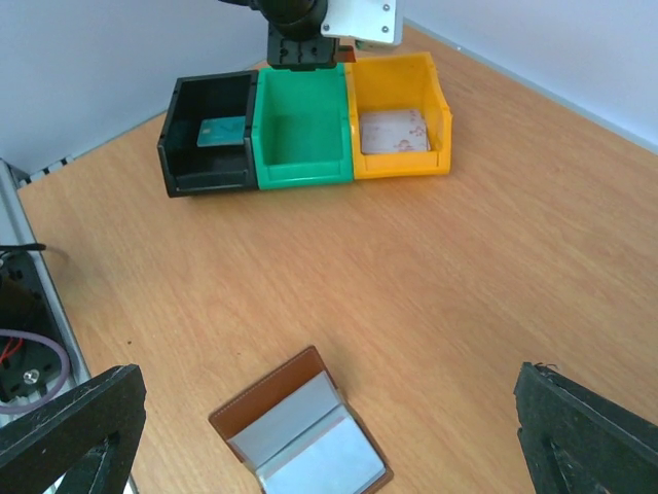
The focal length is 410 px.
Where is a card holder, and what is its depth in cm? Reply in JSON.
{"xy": [275, 414], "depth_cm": 34.0}
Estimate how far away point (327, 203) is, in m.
0.525
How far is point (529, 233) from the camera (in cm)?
47.0
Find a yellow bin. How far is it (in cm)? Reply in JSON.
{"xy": [401, 81], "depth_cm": 57.3}
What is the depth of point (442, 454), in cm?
35.5
